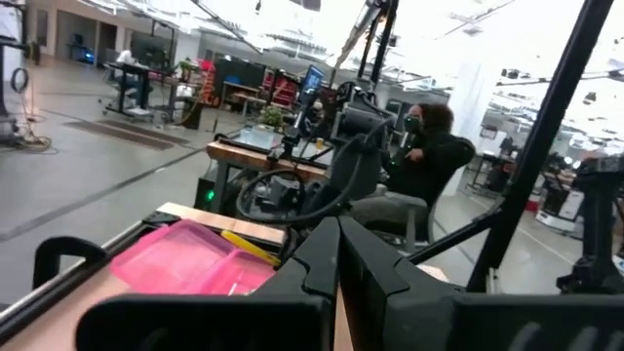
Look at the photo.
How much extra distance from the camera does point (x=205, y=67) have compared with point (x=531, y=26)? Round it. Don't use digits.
one hundred eight centimetres

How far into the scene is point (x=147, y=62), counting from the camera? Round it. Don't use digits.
five hundred fourteen centimetres

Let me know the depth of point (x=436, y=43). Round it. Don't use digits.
four hundred eighty-three centimetres

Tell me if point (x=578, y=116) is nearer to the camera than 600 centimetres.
yes

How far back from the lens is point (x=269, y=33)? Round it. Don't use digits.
five hundred two centimetres

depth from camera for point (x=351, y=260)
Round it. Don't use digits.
eight centimetres

